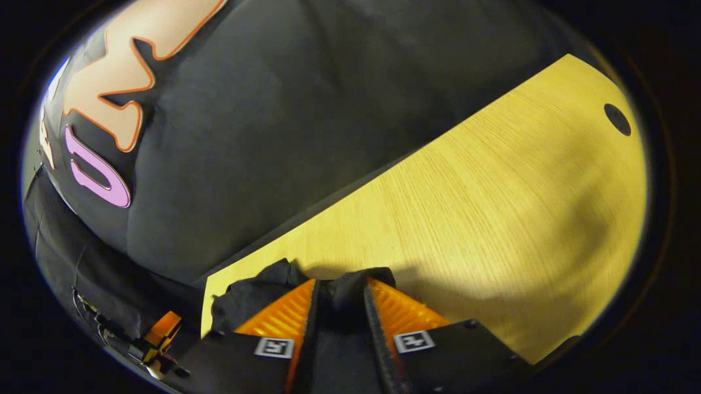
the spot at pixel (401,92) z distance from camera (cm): 25.7
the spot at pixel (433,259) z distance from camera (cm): 18.3
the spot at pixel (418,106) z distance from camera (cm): 27.5
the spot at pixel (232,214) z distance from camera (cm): 37.7
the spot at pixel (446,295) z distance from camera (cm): 15.5
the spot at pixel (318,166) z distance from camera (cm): 33.7
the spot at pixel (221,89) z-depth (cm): 20.9
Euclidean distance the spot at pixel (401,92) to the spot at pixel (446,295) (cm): 27.6
